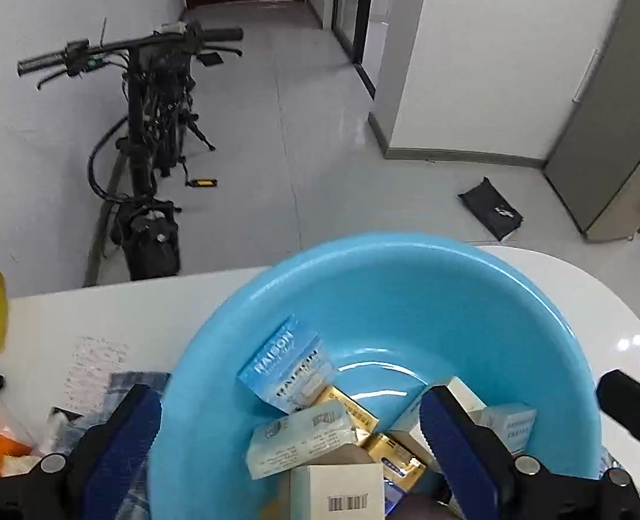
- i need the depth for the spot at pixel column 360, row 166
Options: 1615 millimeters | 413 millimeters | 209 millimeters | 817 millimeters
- 1615 millimeters
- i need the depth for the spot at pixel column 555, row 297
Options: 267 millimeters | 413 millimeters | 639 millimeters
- 413 millimeters
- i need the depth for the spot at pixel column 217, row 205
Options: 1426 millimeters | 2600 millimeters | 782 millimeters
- 1426 millimeters
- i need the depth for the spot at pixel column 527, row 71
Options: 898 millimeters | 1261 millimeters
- 1261 millimeters
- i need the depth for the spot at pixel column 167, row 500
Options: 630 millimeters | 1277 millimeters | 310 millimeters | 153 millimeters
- 153 millimeters
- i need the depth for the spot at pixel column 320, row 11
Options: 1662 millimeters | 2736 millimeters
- 2736 millimeters
